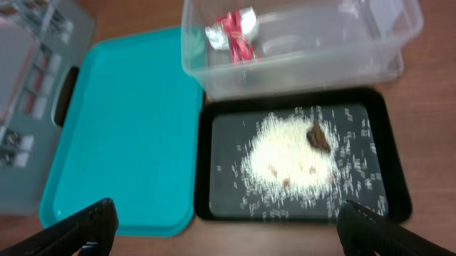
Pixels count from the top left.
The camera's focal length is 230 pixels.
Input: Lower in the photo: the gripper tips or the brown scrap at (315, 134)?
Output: the gripper tips
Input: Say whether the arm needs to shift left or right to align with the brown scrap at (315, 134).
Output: right
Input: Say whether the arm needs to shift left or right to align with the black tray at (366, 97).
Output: right
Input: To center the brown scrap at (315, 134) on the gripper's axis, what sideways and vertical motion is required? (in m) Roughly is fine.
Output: right 0.14 metres / down 0.09 metres
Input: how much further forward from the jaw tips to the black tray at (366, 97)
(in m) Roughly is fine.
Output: 0.26 metres
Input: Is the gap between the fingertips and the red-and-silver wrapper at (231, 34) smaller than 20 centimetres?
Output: no
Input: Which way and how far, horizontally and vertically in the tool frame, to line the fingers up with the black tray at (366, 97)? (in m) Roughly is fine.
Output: right 0.21 metres / down 0.03 metres
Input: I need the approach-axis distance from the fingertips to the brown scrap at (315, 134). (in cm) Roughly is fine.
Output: 24 centimetres
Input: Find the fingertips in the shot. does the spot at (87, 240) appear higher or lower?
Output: lower
